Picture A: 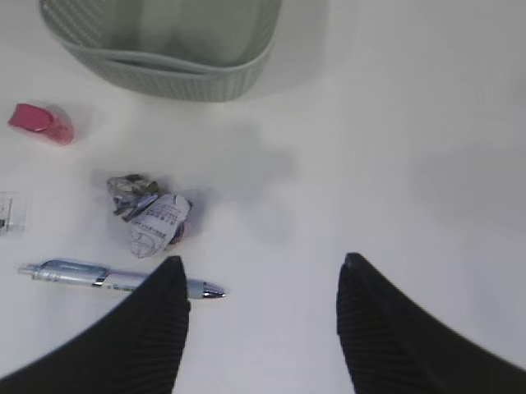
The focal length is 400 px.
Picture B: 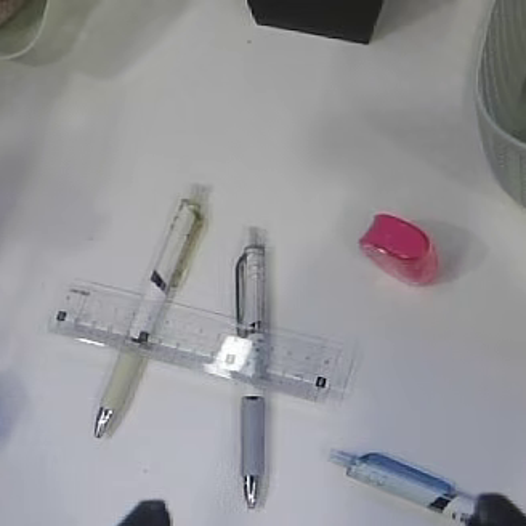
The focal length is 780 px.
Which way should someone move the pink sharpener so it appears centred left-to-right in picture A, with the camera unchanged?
right
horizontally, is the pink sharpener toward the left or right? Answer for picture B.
right
